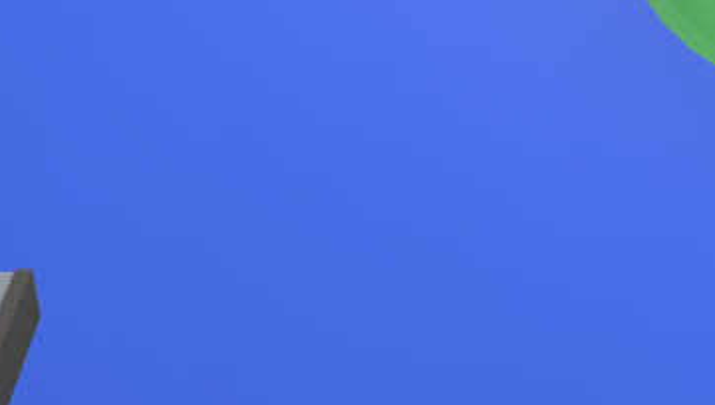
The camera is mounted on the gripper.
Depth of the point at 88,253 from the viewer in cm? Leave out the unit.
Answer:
20.0
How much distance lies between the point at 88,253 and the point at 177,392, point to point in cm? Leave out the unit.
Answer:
4.0
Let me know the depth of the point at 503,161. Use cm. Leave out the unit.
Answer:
18.8
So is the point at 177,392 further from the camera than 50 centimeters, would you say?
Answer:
no
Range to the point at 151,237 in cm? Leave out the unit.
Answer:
19.8
